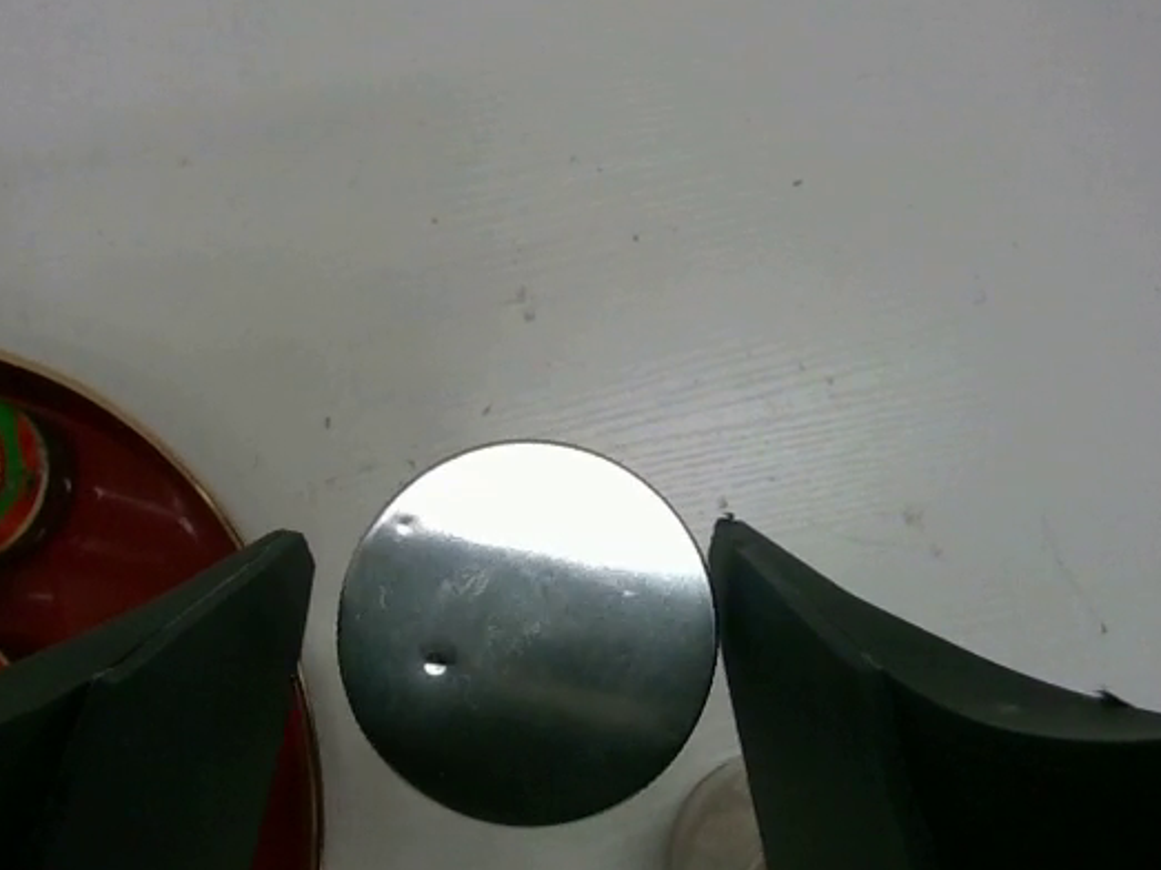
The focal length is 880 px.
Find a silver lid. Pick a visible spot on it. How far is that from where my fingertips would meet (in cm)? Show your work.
Where the fingertips would meet: pixel (507, 547), depth ≈ 14.9 cm
Silver lid: pixel (527, 631), depth ≈ 12.9 cm
Ahead = object depth − fingertip depth = 12.9 − 14.9 = -2.0 cm
Right of the fingertips ≈ 0.4 cm
Down from the fingertips ≈ 1.0 cm
Distance = √(ahead² + right² + down²) = √((-2.0)² + 0.4² + 1.0²) = 2.3 cm
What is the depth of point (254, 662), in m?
0.122
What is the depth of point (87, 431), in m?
0.284
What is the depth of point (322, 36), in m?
0.322
